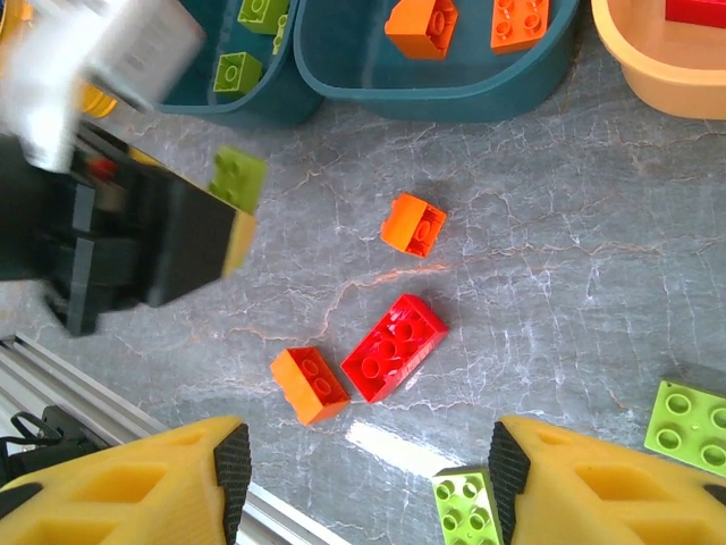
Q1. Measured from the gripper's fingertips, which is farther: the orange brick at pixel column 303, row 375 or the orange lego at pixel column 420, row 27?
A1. orange lego

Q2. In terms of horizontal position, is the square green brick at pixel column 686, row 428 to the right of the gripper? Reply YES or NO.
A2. YES

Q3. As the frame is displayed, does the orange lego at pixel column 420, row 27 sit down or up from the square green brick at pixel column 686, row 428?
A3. up

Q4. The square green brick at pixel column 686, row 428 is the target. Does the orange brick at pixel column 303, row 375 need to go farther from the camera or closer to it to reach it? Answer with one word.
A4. closer

